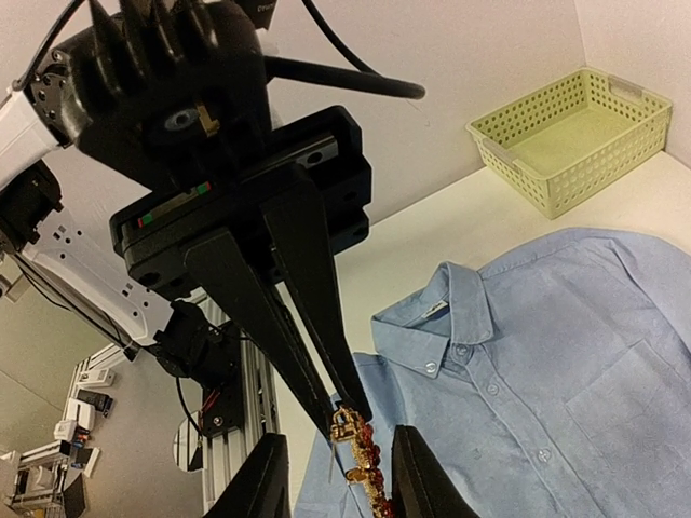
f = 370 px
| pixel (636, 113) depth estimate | 44.6 cm |
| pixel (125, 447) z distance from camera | 51.3 cm |
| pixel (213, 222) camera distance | 11.5 cm |
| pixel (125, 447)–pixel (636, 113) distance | 103.4 cm |
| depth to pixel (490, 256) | 46.7 cm |
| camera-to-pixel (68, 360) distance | 117.4 cm |
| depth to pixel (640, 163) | 42.4 cm |
